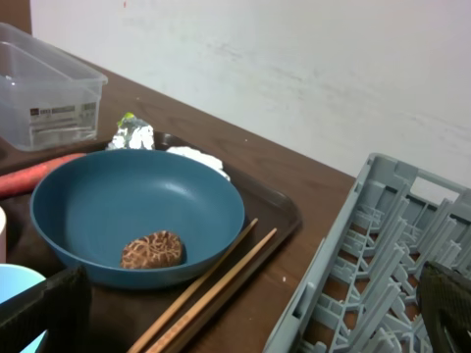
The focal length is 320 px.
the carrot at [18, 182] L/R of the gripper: Left
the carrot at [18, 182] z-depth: 342 mm
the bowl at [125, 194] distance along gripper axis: 267 mm
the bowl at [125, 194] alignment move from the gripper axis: Left 160 mm / down 110 mm
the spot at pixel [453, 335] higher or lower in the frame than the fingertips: Lower
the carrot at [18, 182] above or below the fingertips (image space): Above
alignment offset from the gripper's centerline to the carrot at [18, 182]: Left 260 mm / down 79 mm
